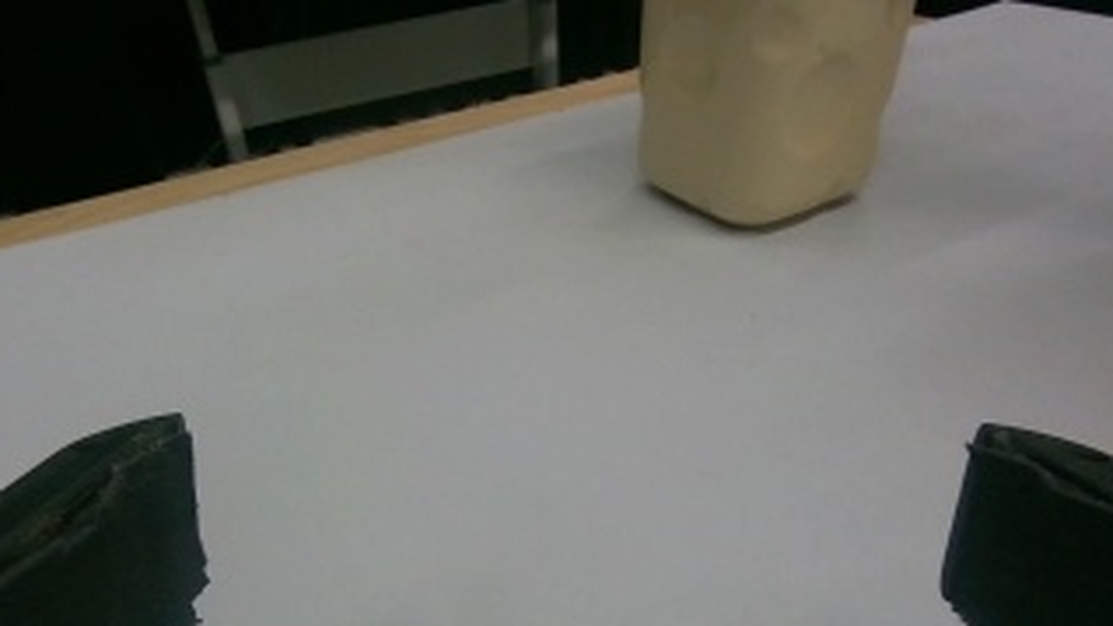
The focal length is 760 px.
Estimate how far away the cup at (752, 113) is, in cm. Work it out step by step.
Physical span ≈ 9.7 cm
Opposite edges: (642, 113), (883, 113)
Apparent span = 883 - 642 = 241 px
Distance = focal length * physical span / apparent span = 760 * 9.7 / 241 = 30.6 cm
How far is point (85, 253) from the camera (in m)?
0.348
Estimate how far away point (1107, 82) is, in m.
0.430
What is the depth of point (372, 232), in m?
0.344
